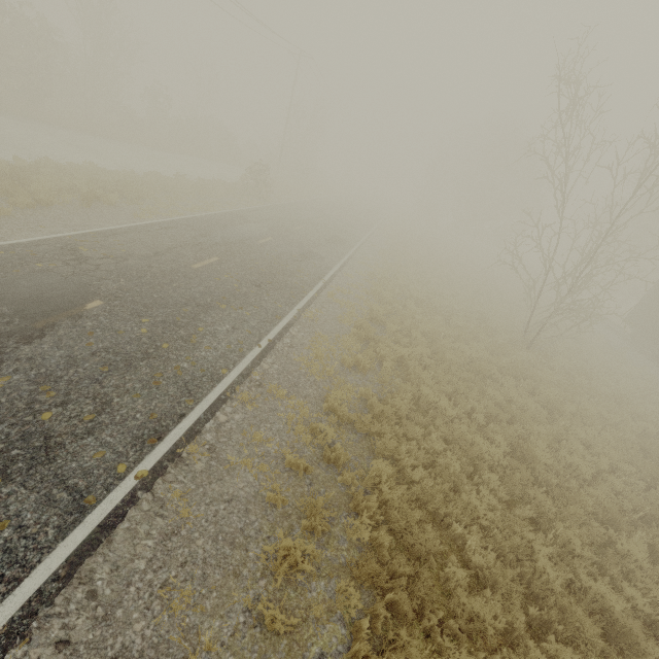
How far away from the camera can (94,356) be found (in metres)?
6.26

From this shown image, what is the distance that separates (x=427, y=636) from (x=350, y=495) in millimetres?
2101

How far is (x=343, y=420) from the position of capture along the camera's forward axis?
740 cm

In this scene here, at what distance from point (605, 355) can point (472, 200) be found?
3044cm

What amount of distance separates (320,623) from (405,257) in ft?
76.4

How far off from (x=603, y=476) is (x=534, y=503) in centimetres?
339

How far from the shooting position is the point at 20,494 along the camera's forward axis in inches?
160

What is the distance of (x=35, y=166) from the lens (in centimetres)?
1447

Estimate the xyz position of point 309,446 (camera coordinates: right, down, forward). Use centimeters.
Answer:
(-39, 229, 646)

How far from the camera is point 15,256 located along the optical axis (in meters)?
8.22

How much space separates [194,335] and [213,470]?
11.6 ft

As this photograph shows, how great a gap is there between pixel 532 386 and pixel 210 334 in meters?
11.7

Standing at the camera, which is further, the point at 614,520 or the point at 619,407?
the point at 619,407

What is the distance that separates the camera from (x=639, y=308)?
2245 cm

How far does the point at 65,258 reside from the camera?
29.0 ft

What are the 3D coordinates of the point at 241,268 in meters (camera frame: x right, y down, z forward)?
(-3.25, -2.26, 12.18)

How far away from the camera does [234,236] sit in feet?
49.2

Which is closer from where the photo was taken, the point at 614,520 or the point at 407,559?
the point at 407,559

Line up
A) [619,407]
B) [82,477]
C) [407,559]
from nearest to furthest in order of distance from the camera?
[82,477] → [407,559] → [619,407]

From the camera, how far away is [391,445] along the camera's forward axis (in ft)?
22.0

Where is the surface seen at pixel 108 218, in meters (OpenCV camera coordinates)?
(-8.49, -4.25, 12.66)

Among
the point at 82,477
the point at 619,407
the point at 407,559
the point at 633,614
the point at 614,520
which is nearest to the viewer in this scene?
the point at 82,477

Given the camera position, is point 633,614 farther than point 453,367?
No
